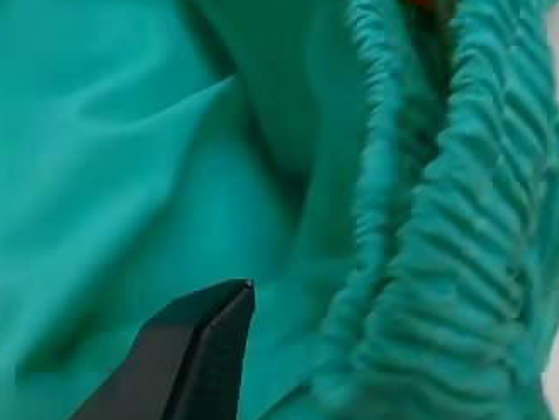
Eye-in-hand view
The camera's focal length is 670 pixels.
(1) Which has the lower depth value, pixel (233, 357) or pixel (136, 82)?
A: pixel (233, 357)
B: pixel (136, 82)
Solution: A: pixel (233, 357)
(2) How do pixel (109, 327) and pixel (43, 2) compare, which is closer to the camera?
A: pixel (109, 327)
B: pixel (43, 2)
Solution: A: pixel (109, 327)
(3) What distance is pixel (272, 143) from the camera at?
A: 10 inches
B: 7 inches
C: 15 inches
D: 5 inches
Solution: B: 7 inches
(4) Pixel (158, 107) is how far from the camera?
A: 9 inches
B: 19 inches
C: 13 inches
D: 7 inches
Solution: D: 7 inches
(5) What depth would a depth sensor at the camera report for pixel (72, 16)?
A: 14 inches
B: 7 inches
Solution: B: 7 inches
